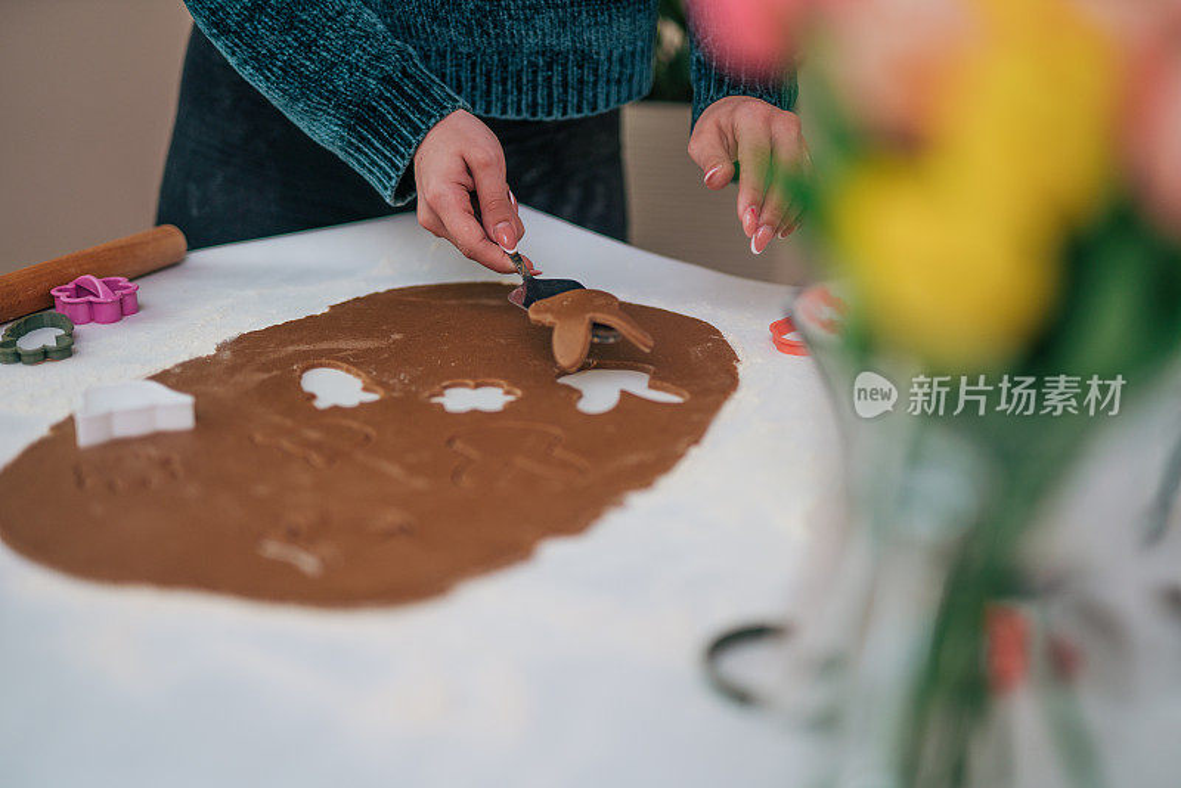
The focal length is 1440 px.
<question>How far does the sweater ribbed cuff @ column 397, row 129 lie from the point of view of this shot?</question>
<answer>1178 mm.</answer>
<question>Camera-to-pink flower cookie cutter @ column 96, row 300 range?</question>
<answer>1093 mm.</answer>
<question>what's the real distance the pink flower cookie cutter @ column 96, row 300 to the knit sweater sleeve @ column 732, row 81</question>
<answer>595 mm.</answer>
<question>Tell me which of the knit sweater sleeve @ column 732, row 81 and pixel column 1068, row 397 sits nearer to the lens.</question>
<answer>Pixel column 1068, row 397.</answer>
